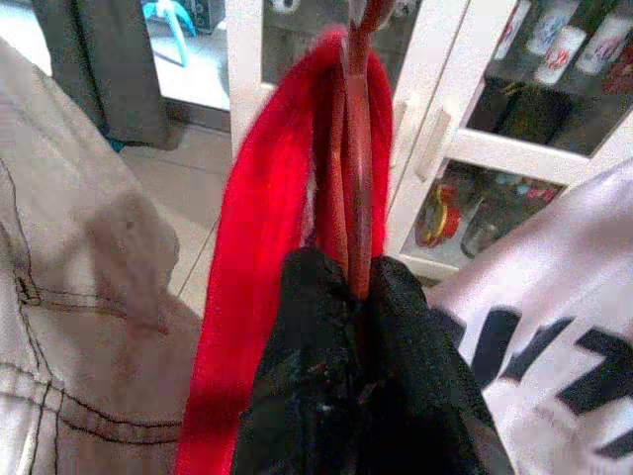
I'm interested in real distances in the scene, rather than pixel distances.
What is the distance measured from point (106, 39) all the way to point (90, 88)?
184 millimetres

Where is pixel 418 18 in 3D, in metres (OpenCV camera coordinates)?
(0.149, -0.318, 0.578)

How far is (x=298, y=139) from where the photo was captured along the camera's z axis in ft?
0.406

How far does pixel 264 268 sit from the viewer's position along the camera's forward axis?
12.4 centimetres

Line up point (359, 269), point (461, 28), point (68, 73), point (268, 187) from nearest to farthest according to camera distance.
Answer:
1. point (359, 269)
2. point (268, 187)
3. point (461, 28)
4. point (68, 73)

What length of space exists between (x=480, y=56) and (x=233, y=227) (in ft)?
2.045

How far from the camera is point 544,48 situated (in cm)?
63.6

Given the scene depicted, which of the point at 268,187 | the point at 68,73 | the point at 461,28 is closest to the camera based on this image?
the point at 268,187

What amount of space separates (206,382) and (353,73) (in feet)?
0.284

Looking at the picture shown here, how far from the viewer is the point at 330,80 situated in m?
0.118

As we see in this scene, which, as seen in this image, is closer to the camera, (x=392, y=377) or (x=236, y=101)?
(x=392, y=377)

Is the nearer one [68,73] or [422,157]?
[422,157]

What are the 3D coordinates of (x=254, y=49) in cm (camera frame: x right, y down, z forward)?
(-10.9, -32.2, 68.7)

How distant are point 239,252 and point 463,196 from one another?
0.820 metres

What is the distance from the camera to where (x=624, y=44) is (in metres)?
0.618

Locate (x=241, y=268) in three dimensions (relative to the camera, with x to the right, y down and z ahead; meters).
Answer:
(-0.022, 0.010, 0.119)

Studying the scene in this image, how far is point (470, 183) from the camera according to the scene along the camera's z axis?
0.834 m

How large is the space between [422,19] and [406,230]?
432mm

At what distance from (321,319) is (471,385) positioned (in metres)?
0.026

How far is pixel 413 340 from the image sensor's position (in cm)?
6.5

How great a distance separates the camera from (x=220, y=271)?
0.115 meters

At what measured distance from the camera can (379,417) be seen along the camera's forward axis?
6.0 cm

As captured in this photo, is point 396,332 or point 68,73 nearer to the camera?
point 396,332
